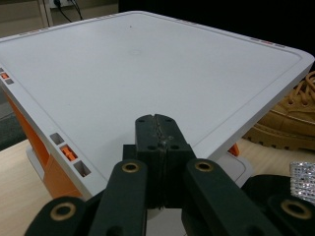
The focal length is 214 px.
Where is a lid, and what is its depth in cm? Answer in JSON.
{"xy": [135, 74], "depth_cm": 17.9}
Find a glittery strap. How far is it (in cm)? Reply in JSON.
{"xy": [308, 179], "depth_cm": 24.8}
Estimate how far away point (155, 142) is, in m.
0.081
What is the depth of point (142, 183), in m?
0.062
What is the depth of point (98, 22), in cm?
29.9
